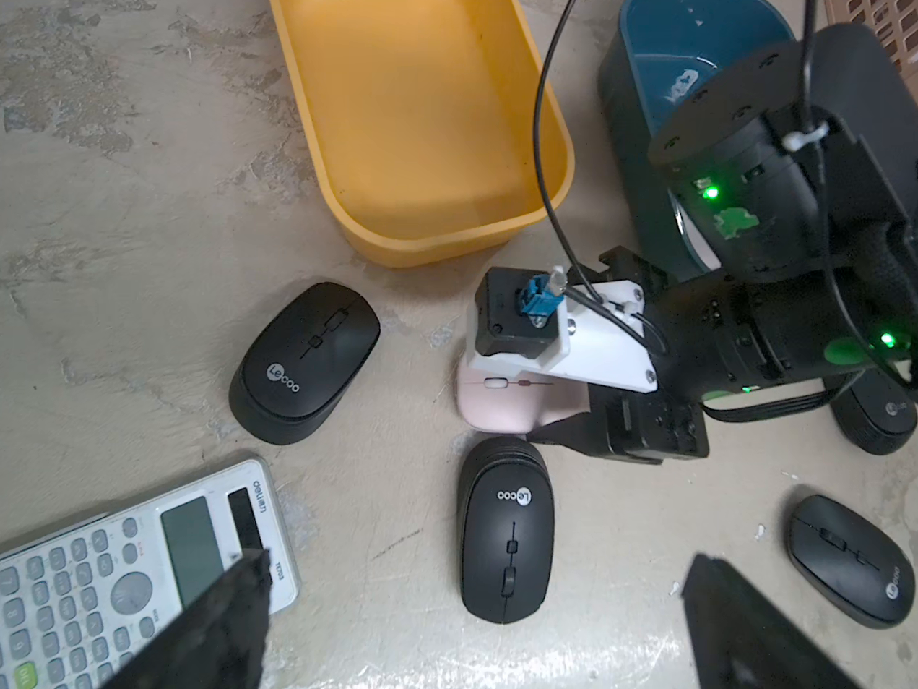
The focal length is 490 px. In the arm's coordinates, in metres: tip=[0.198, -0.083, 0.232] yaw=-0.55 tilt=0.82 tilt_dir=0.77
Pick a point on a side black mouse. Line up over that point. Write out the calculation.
Side black mouse: at (305, 358)
Going straight down, the gripper lands at: (400, 512)
Gap right in the image ≈ -0.060 m
Gap up in the image ≈ 0.081 m
Image right, in the arm's axes = (cos(yaw), sin(yaw)) = (cos(-0.55), sin(-0.55)) = (0.853, -0.523)
Image up, in the arm's axes = (-sin(yaw), cos(yaw)) = (0.523, 0.853)
Move = gap right × image right + gap up × image up = -0.060 × (0.853, -0.523) + 0.081 × (0.523, 0.853) = (-0.009, 0.100) m
Target = tip + move = (0.198, -0.083) + (-0.009, 0.100) = (0.189, 0.017) m
Length of the move = √((-0.009)² + 0.100²) = 0.100 m
Lined up before the move (within 0.02 m)? 0.100 ≥ 0.02, so no
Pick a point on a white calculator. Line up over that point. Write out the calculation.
White calculator: at (12, 638)
Going straight down, the gripper lands at: (400, 512)
Gap right in the image ≈ -0.179 m
Gap up in the image ≈ -0.048 m
Image right, in the arm's axes = (cos(yaw), sin(yaw)) = (cos(-0.55), sin(-0.55)) = (0.853, -0.523)
Image up, in the arm's axes = (-sin(yaw), cos(yaw)) = (0.523, 0.853)
Move = gap right × image right + gap up × image up = -0.179 × (0.853, -0.523) + (-0.048) × (0.523, 0.853) = (-0.178, 0.053) m
Target = tip + move = (0.198, -0.083) + (-0.178, 0.053) = (0.020, -0.030) m
Length of the move = √((-0.178)² + 0.053²) = 0.186 m
Lined up before the move (within 0.02 m)? 0.186 ≥ 0.02, so no
